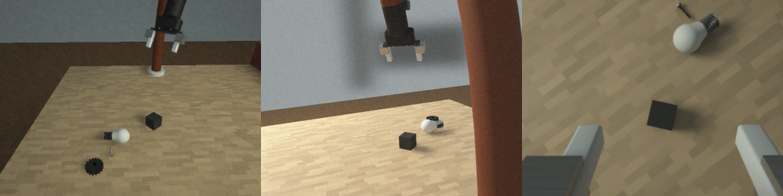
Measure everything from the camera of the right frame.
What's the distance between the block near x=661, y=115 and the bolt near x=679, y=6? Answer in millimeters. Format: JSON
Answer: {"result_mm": 190}
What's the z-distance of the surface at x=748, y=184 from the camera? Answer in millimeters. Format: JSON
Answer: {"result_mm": 361}
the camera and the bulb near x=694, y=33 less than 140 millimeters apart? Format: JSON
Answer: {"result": false}
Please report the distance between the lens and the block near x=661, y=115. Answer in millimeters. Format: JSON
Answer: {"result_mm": 341}
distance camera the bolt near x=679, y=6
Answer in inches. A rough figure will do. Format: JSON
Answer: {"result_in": 15}
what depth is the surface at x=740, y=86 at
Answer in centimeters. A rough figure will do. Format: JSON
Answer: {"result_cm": 38}
